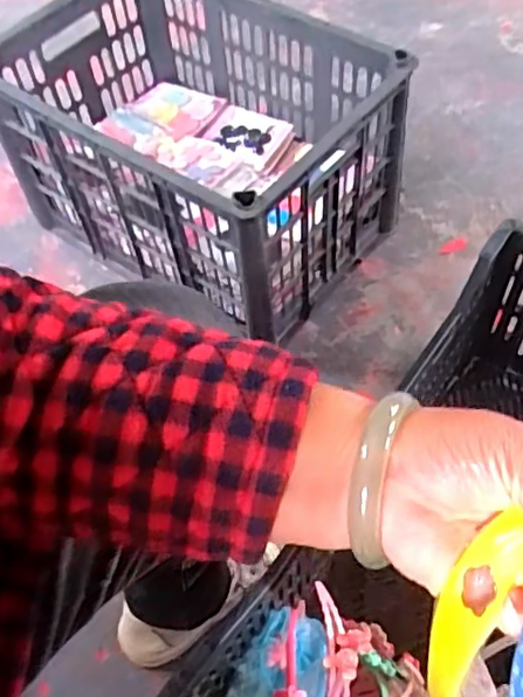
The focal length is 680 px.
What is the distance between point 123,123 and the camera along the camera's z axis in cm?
111.9

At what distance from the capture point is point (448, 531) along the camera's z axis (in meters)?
0.267

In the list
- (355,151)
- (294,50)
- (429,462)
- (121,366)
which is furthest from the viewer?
(294,50)

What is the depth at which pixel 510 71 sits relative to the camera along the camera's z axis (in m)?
1.308

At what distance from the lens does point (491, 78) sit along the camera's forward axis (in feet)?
4.263

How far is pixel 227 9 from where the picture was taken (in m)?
0.995

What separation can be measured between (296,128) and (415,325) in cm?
36.5

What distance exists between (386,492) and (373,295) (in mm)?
757

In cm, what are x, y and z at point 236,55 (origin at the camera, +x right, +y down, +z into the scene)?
(-3.5, -43.3, 106.1)

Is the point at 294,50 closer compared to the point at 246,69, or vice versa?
the point at 294,50

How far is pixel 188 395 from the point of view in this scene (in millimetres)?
281

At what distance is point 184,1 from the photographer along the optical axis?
42.25 inches

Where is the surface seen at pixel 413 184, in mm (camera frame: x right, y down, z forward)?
(247, -264, 1116)

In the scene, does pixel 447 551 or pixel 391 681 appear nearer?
pixel 447 551

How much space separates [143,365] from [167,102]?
95.8 centimetres

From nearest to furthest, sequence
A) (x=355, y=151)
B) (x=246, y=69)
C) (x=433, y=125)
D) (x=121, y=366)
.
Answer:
(x=121, y=366) < (x=355, y=151) < (x=246, y=69) < (x=433, y=125)

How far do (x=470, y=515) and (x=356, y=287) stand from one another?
0.763m

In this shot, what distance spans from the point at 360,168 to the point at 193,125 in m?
0.332

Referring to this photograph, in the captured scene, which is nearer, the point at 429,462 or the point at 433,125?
the point at 429,462

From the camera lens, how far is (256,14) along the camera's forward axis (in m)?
0.972

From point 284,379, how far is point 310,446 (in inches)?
1.19

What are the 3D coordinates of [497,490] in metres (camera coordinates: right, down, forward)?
(0.090, 0.054, 0.249)

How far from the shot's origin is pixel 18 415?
29.3cm
